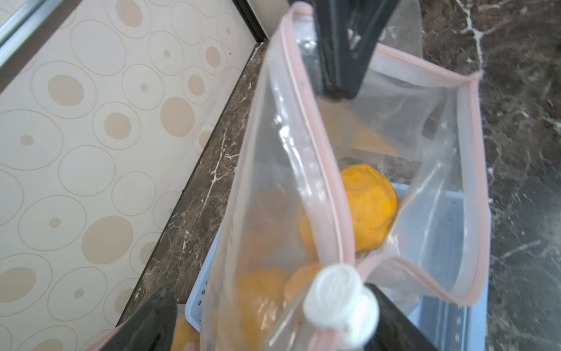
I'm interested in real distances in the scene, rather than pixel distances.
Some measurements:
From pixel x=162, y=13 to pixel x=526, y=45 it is 74.9 cm.
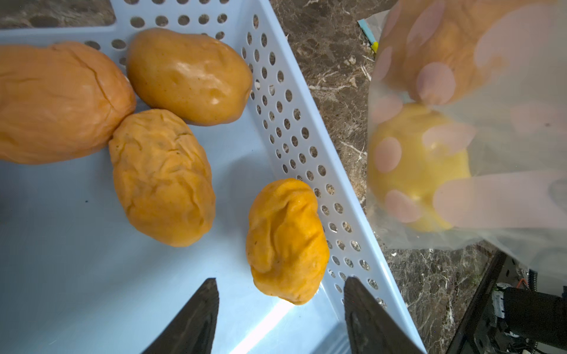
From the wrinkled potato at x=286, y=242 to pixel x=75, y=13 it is 24.3 cm.
